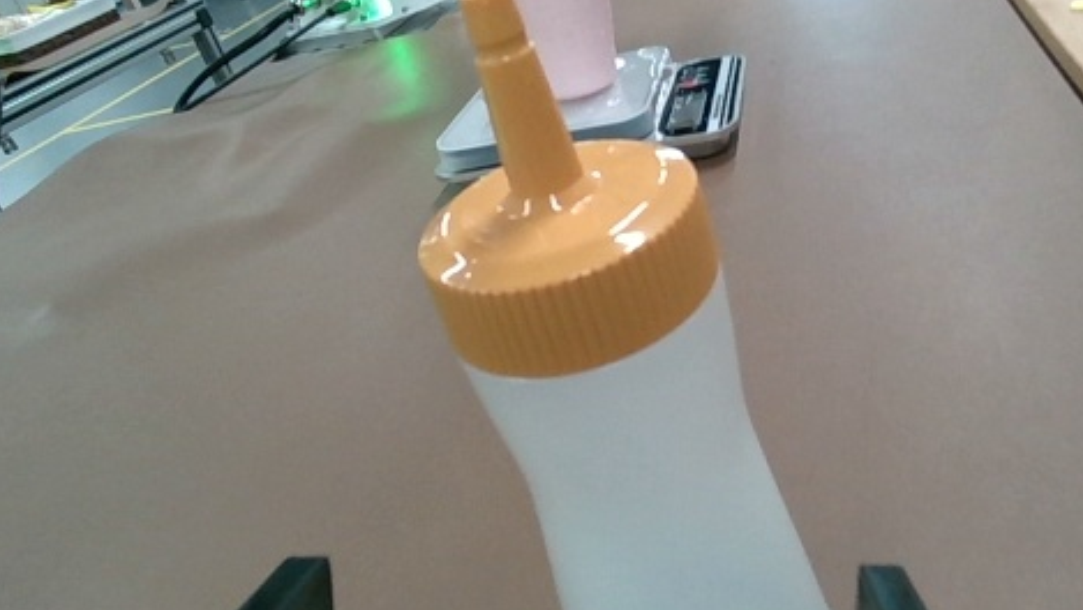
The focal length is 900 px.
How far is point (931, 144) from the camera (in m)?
0.506
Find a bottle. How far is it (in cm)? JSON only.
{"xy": [571, 269], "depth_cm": 14.1}
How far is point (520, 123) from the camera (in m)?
0.152
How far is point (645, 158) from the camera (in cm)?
16.5
